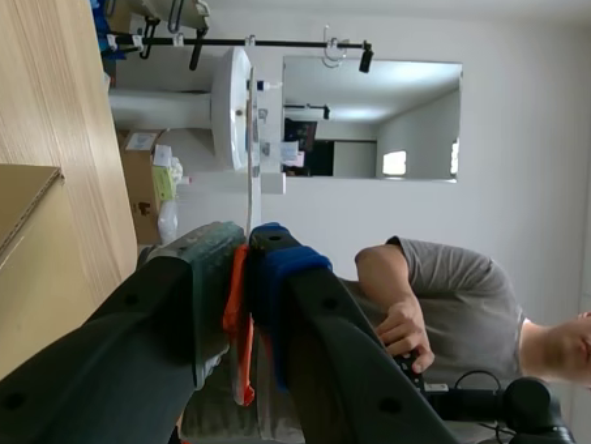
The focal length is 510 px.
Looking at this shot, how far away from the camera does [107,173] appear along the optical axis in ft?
1.736

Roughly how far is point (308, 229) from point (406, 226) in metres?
0.491

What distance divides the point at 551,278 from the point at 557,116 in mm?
810

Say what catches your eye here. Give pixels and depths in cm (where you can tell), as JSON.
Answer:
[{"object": "orange handle", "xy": [240, 320]}, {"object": "person", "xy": [455, 307], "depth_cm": 101.0}]

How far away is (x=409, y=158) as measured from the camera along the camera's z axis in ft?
8.750

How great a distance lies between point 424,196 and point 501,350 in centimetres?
158.7

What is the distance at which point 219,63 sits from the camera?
2099mm

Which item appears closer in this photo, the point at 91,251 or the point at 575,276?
the point at 91,251

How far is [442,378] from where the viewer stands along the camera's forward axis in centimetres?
101.2

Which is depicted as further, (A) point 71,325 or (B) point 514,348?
(B) point 514,348

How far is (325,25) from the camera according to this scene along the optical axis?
242.7 centimetres

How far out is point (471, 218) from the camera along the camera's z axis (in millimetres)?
2554

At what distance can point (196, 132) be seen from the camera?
230.7 centimetres

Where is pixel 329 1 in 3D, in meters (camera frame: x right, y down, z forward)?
(0.150, -0.980, 2.271)

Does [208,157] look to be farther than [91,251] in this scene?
Yes

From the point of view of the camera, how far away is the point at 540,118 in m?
2.488

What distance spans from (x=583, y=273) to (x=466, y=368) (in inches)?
74.43

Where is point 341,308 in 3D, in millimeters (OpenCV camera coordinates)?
(8, 15, 90)
